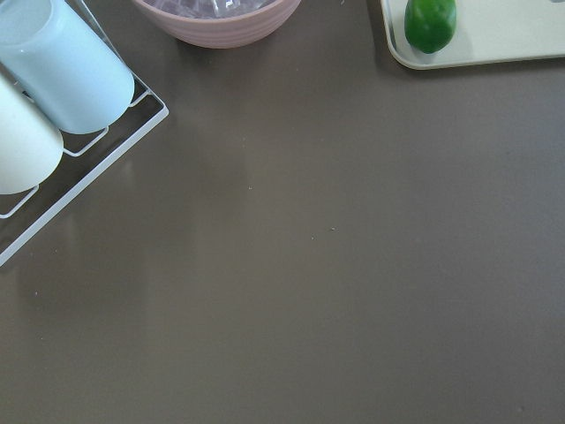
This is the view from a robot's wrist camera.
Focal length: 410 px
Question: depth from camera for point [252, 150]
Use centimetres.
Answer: About 41.7 cm

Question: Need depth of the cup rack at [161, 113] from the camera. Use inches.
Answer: About 16.4 in

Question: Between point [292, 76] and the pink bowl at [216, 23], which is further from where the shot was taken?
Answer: Point [292, 76]

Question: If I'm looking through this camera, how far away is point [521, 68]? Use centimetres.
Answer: About 43.7 cm

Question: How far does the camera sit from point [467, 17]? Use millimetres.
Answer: About 448 mm

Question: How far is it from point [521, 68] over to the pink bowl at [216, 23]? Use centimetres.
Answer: About 32.5 cm

